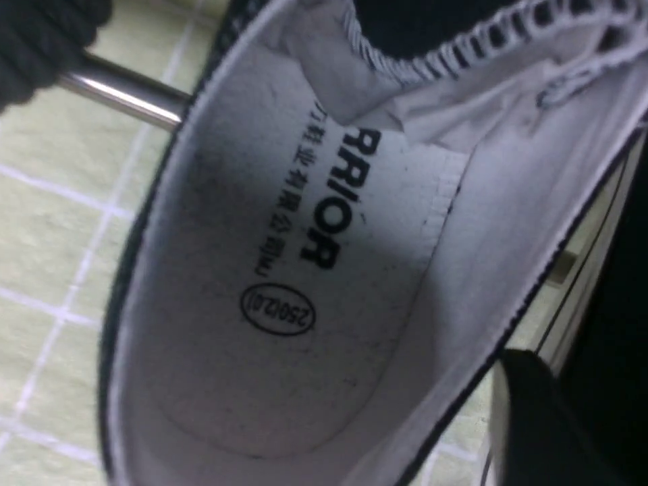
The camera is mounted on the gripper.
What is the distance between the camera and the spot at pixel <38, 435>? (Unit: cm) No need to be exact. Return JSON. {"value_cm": 22}
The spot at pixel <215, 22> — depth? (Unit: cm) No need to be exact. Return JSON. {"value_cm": 26}
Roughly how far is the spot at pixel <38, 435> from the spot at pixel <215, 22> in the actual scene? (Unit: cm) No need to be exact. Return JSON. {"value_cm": 17}
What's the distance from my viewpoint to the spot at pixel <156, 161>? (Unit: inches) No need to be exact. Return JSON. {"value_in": 10}
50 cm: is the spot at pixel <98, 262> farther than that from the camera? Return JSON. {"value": false}
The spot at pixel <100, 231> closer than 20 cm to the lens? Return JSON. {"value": false}
